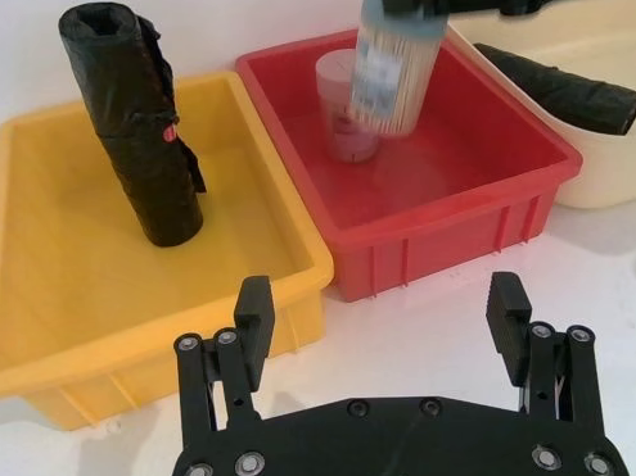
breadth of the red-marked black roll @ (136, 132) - 2.0 inches
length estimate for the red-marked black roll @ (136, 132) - 6.6 inches
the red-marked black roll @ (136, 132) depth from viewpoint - 12.1 inches
